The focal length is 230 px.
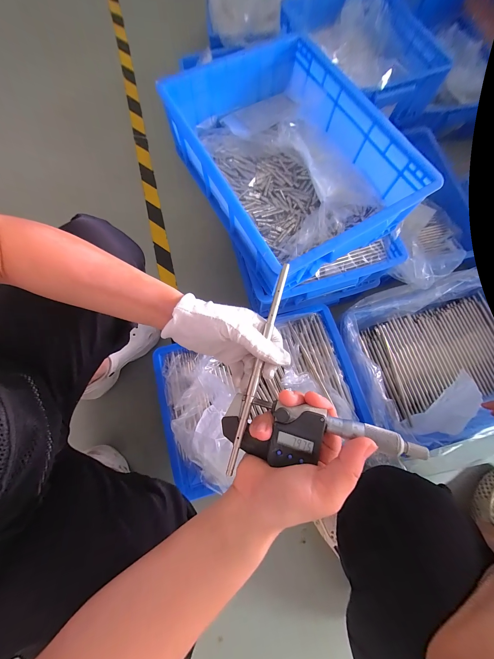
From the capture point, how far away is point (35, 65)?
75.9 cm

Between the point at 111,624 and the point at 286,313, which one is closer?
the point at 111,624

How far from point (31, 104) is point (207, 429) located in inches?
56.27

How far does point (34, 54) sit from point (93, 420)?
116.9 cm

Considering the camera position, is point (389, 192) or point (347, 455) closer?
point (347, 455)

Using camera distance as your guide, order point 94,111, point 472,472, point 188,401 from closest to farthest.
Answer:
point 188,401 → point 472,472 → point 94,111

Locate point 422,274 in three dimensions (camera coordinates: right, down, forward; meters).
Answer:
(0.352, -0.110, 0.458)

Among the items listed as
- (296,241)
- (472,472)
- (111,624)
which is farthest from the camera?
(472,472)

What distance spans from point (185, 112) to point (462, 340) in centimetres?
79.8

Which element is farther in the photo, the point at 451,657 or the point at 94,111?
the point at 94,111

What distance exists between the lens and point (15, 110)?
935mm

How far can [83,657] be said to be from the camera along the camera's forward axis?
0.162 meters

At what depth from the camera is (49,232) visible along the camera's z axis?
0.215 metres

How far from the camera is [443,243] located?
1.825 feet

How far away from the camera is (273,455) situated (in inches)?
7.78

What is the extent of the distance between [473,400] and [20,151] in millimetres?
1861

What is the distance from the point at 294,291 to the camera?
0.423 m

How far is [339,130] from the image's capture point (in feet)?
1.440

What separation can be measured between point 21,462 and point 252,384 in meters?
0.267

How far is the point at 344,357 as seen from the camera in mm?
493

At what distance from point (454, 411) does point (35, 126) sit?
1743 mm

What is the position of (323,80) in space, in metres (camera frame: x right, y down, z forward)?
(0.138, -0.449, 0.412)

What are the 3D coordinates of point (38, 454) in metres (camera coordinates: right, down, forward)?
(-0.236, 0.141, 0.257)
